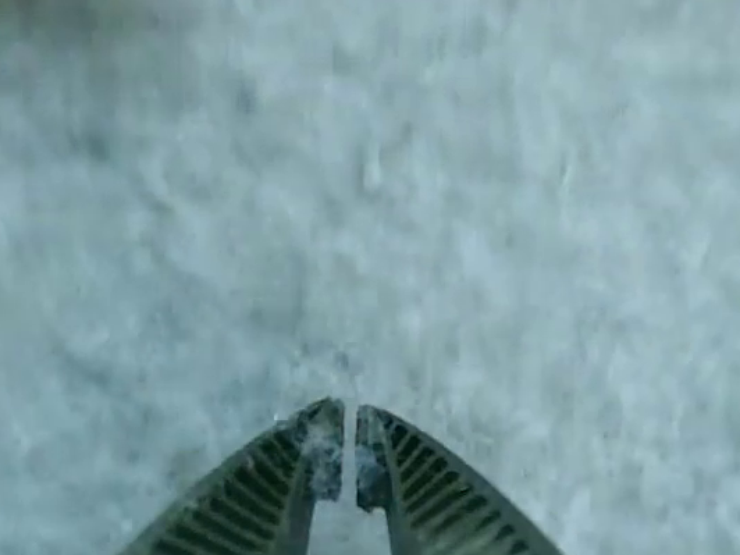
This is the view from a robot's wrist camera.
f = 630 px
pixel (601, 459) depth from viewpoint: 5.5in
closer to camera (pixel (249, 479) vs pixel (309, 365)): pixel (249, 479)
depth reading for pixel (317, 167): 6.4in
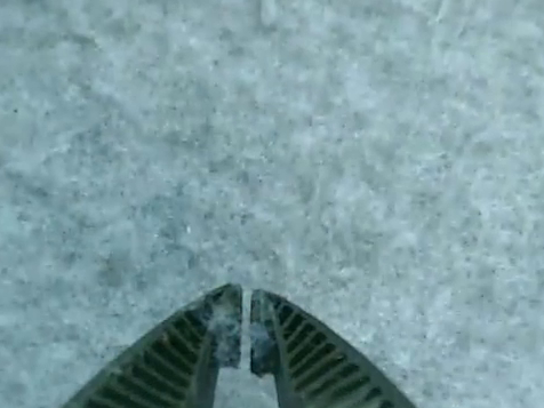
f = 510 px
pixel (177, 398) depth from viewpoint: 3.6in
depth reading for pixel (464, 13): 5.9in
